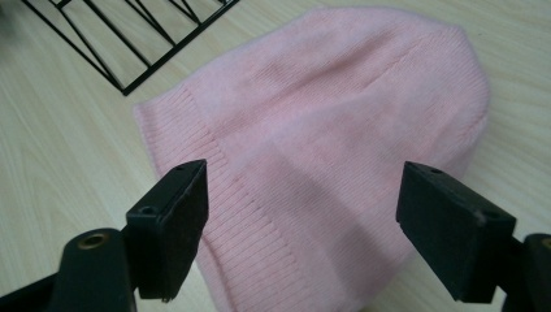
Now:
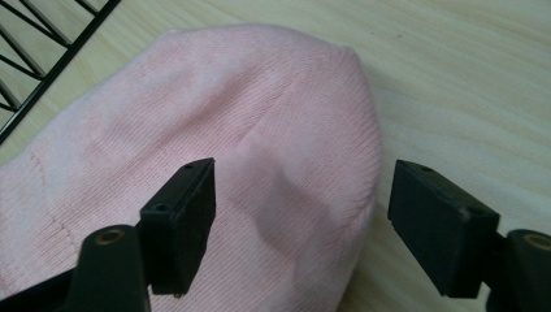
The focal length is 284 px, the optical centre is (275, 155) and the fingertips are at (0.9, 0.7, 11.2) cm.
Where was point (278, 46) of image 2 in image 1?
[408, 20]
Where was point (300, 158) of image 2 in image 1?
[417, 99]
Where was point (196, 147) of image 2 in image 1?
[327, 90]
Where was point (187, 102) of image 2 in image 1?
[333, 52]
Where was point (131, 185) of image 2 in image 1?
[269, 114]
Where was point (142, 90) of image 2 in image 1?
[296, 43]
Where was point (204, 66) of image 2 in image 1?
[347, 30]
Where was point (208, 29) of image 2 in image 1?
[350, 7]
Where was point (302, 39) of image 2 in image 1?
[424, 17]
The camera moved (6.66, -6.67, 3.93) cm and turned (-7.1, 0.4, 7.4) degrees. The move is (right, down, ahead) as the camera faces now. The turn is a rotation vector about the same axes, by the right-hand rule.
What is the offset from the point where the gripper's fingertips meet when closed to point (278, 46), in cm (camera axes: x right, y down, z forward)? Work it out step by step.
In image 1: (408, 20)
Lens distortion: small
Without the rotation = (408, 20) rotated by (7.1, -0.4, -7.4) degrees = (393, -43)
Shift in x = 393 − 278 = 115 px
Pixels from centre = 393 − 275 = 118 px
Depth = (focal length × move right − pixels from centre × move ahead) ÷ shift = (284 × 6.66 − 118 × 3.93) ÷ 115 = (1891.44 − 463.74) ÷ 115 = 1427.7 ÷ 115 = 12.4 cm
Right of the camera = (x − centre x) × depth ÷ focal length = (278 − 275) × 12.4 ÷ 284 = 0.1 cm
Down from the camera = (y − centre y) × depth ÷ focal length = (46 − 155) × 12.4 ÷ 284 = -4.8 cm
Offset = (right, down, depth) − fingertips = (0.1, -4.8, 12.4) − (0.9, 0.7, 11.2) = (-0.8, -5.5, 1.2) cm
Between the fingers? no
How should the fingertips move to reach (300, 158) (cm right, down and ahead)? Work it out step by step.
In image 1: (417, 99)
Lens distortion: small
Without the rotation = (417, 99) rotated by (7.1, -0.4, -7.4) degrees = (409, 43)
Shift in y = 43 − 158 = -115 px
Pixels from centre = 43 − 155 = -112 px
Depth = (focal length × move down − pixels from centre × move ahead) ÷ shift = (284 × (-6.67) − (-112) × 3.93) ÷ (-115) = (-1894.28 − (-440.16)) ÷ (-115) = -1454.12 ÷ (-115) = 12.6 cm
Right of the camera = (x − centre x) × depth ÷ focal length = (300 − 275) × 12.6 ÷ 284 = 1.1 cm
Down from the camera = (y − centre y) × depth ÷ focal length = (158 − 155) × 12.6 ÷ 284 = 0.1 cm
Offset = (right, down, depth) − fingertips = (1.1, 0.1, 12.6) − (0.9, 0.7, 11.2) = (0.2, -0.6, 1.4) cm
Between the fingers? maybe
